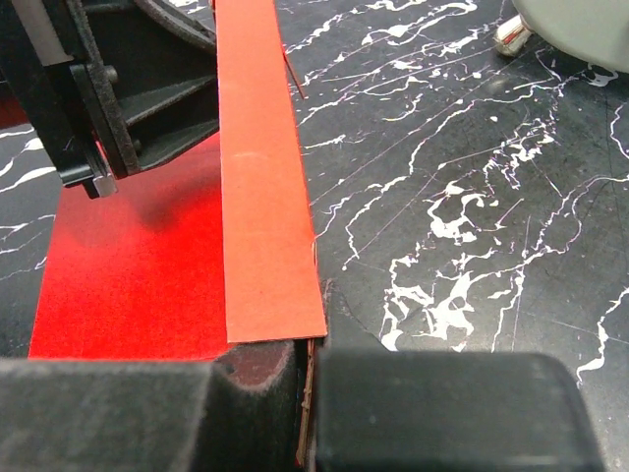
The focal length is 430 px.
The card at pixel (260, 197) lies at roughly 4.4 inches from the camera.
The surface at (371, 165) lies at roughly 10.2 inches from the camera.
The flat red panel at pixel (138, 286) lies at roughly 8.1 inches from the camera.
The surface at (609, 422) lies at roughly 6.7 inches from the camera.
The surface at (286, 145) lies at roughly 4.8 inches from the camera.
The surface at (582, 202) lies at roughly 9.3 inches from the camera.
